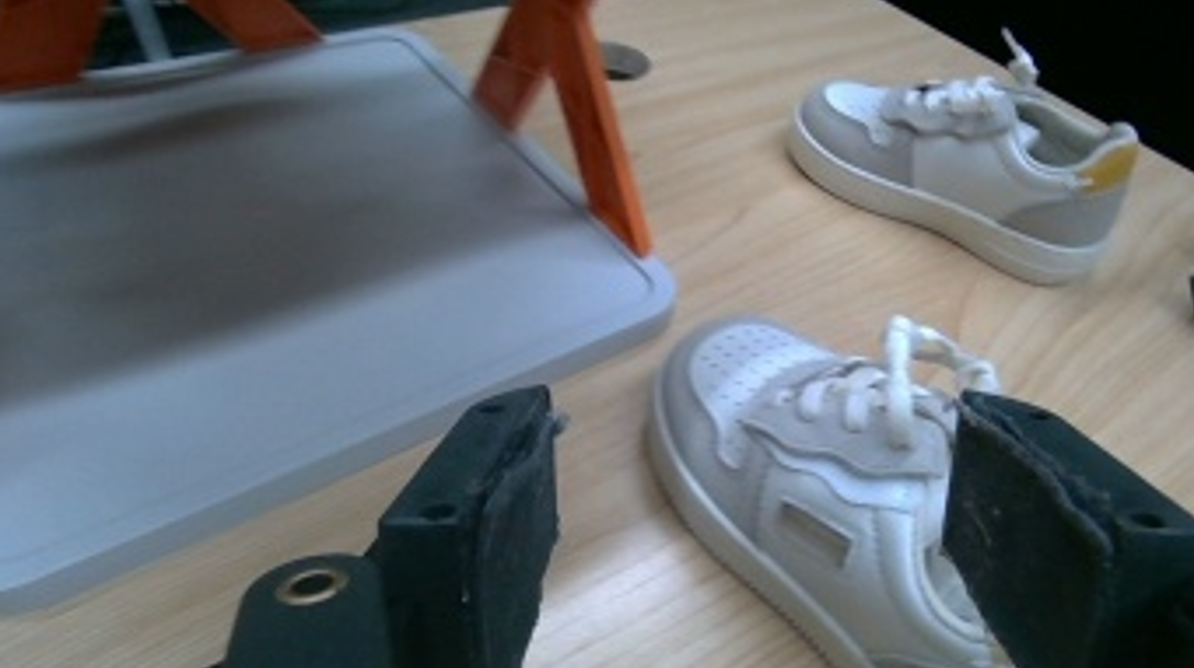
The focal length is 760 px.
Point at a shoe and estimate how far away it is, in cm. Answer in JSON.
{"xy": [961, 155], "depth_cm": 33.8}
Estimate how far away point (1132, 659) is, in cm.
7.2
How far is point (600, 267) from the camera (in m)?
0.305
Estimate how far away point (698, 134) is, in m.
0.405
